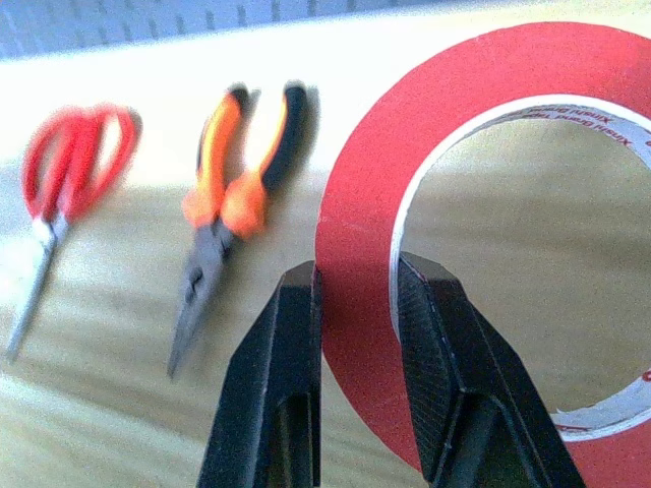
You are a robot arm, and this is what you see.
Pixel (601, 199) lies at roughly 5.7 inches from the camera.
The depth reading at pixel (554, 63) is 3.6 inches.
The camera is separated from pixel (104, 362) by 8.1 inches.
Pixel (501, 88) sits 3.7 inches from the camera.
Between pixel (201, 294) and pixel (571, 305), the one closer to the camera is pixel (571, 305).
